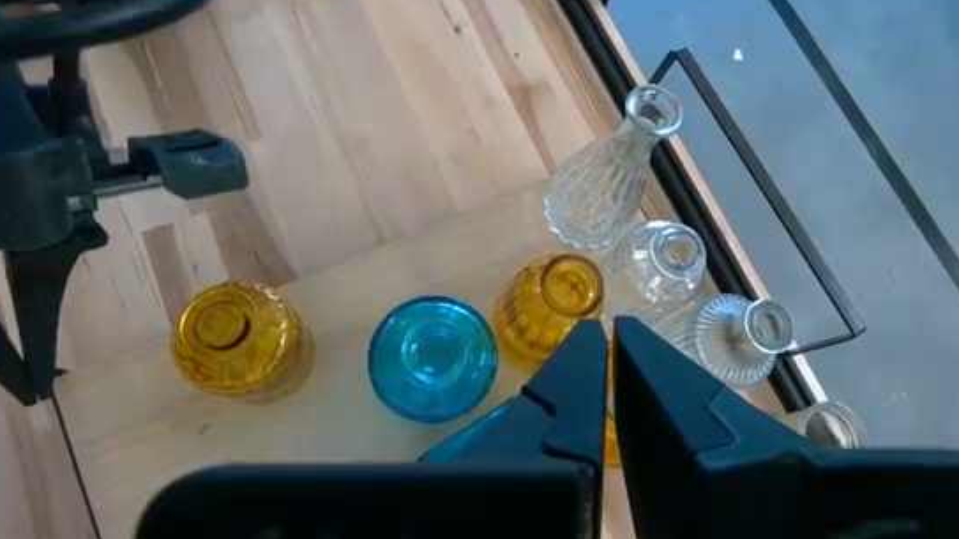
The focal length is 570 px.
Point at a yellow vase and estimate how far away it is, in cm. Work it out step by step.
Pixel: (242, 338)
Edge pixels: (233, 395), (256, 283)
Size in the image = sqrt((256 - 233)**2 + (395 - 283)**2) = 114 px
Physical size ~ 5.7 cm
Distance = focal length * physical size / size in the image = 570 * 5.7 / 114 = 28.5 cm
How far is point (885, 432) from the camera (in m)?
1.470
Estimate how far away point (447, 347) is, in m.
0.303
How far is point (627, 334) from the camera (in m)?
0.095
